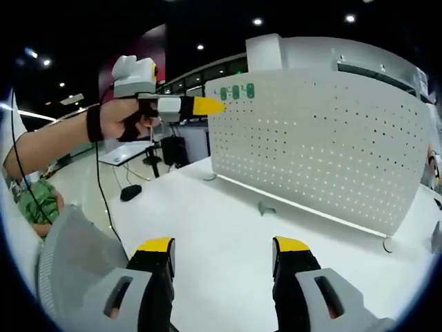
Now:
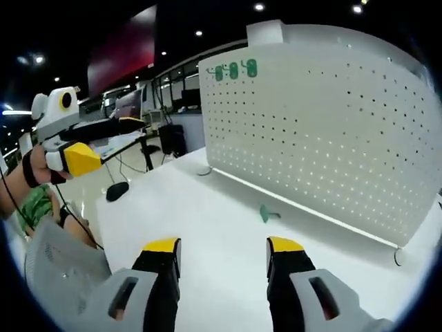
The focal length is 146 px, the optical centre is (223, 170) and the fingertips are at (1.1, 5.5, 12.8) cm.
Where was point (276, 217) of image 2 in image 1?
[272, 211]
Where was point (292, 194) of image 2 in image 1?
[292, 196]
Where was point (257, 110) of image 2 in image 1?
[255, 125]
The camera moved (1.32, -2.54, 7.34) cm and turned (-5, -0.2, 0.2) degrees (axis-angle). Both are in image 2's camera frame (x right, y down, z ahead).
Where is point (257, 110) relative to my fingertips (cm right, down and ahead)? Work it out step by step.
Match in image 1: (255, 125)
Lens distortion: small
With the camera's turn undone = (255, 125) rotated by (5, 0.2, -0.2) degrees = (256, 110)
Shift in x = 256 - 257 = -1 px, too small to triangulate
Depth by eye ≈ 30.3 cm
Right of the camera ≈ 7.8 cm
Down from the camera ≈ -13.6 cm
From the fingertips = (right, down, depth) - fingertips = (7.8, -13.6, 30.3) - (1.1, 5.5, 12.8) = (6.7, -19.1, 17.5) cm
Would closing now pinch that exact spot? no
